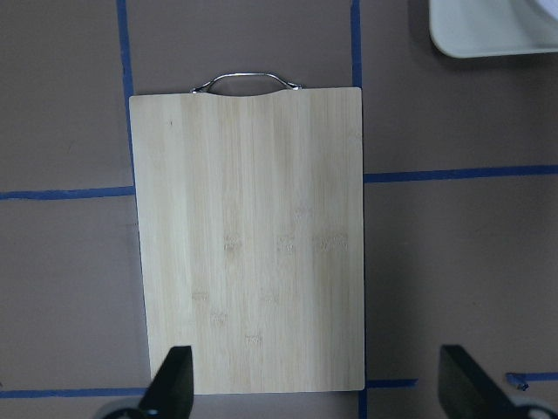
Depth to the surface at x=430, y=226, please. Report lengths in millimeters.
The z-distance from the camera to the surface at x=430, y=226 is 440 mm.

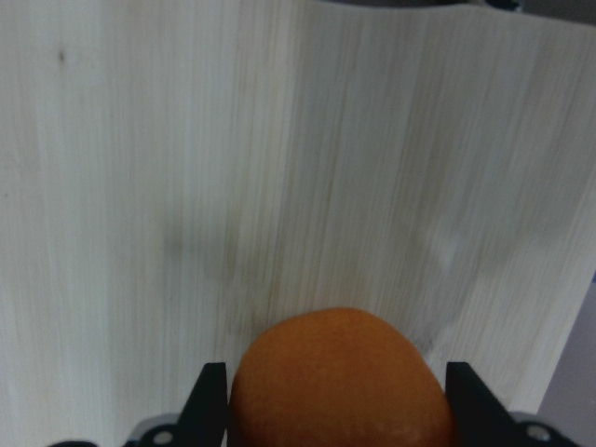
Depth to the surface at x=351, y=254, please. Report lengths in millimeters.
The z-distance from the camera to the surface at x=351, y=254 is 157 mm.

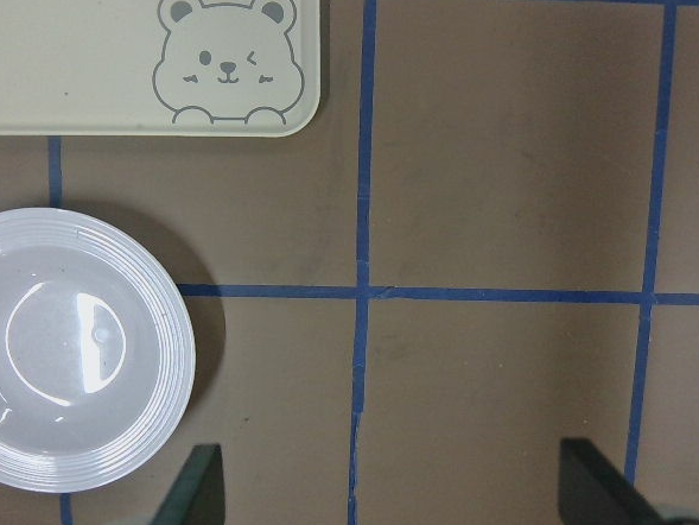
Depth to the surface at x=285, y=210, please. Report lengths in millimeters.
The z-distance from the camera to the surface at x=285, y=210 is 443 mm.

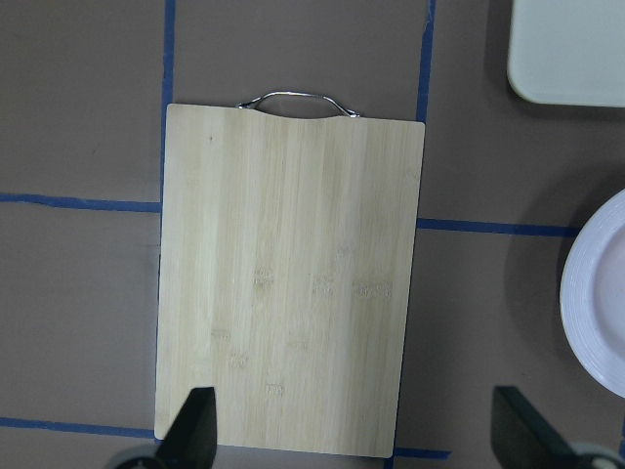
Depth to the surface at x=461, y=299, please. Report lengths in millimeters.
The z-distance from the camera to the surface at x=461, y=299 is 448 mm.

